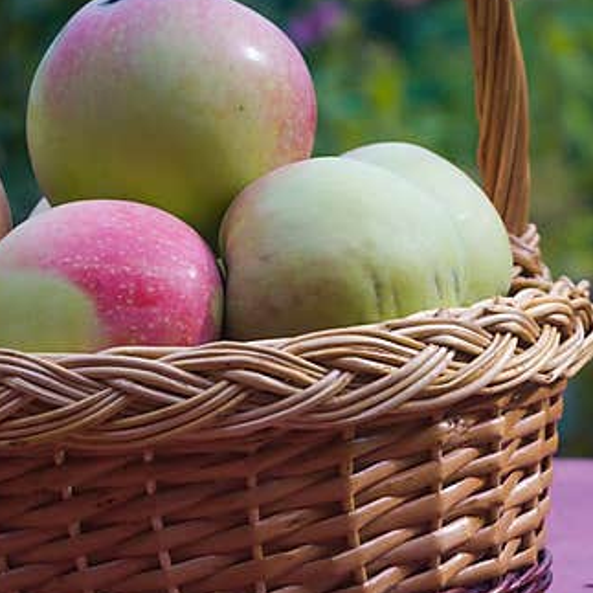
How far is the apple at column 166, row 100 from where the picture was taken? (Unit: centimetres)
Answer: Approx. 81.6 cm.
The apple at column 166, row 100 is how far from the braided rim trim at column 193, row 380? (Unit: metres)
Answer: Approx. 0.112 m.
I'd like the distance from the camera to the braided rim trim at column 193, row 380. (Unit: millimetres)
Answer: Approx. 740 mm.
